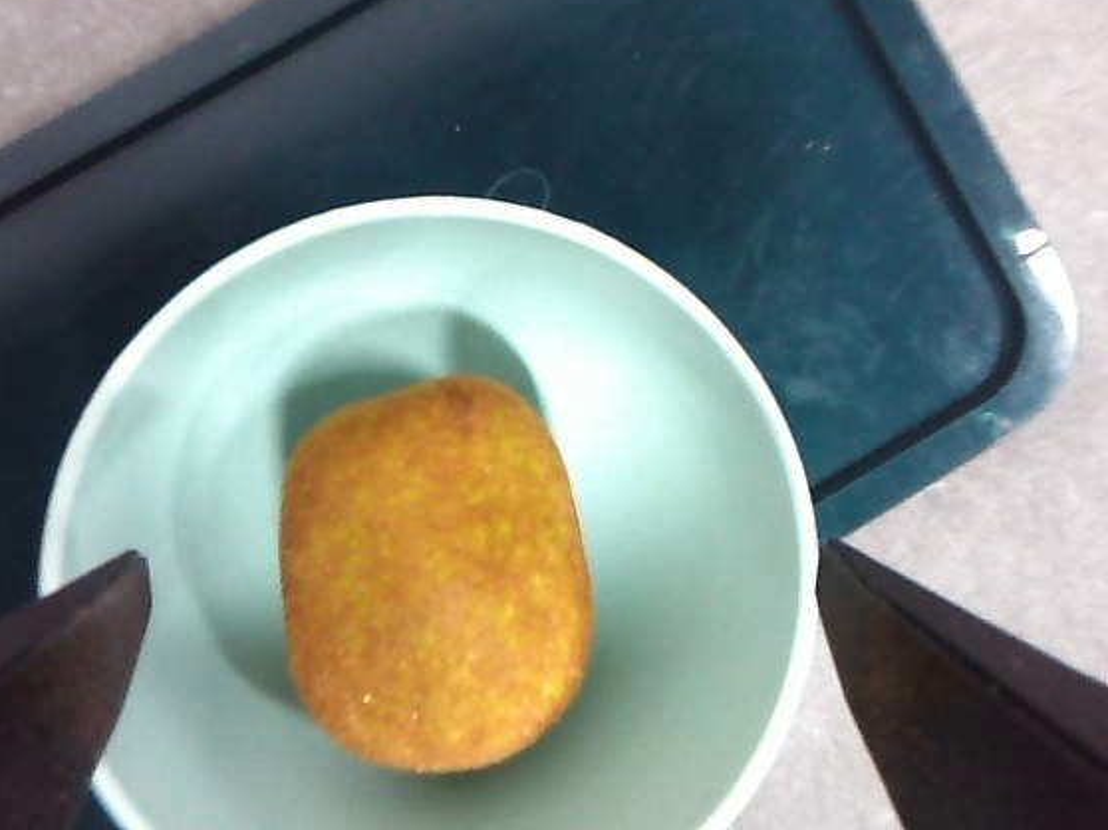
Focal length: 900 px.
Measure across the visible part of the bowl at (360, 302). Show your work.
True size ≈ 12.6 cm
Edges: (48, 513), (811, 513)
Size in pixels = 811 − 48 = 763 px
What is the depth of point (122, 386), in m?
0.148
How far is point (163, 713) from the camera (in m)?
0.158
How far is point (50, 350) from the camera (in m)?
0.199
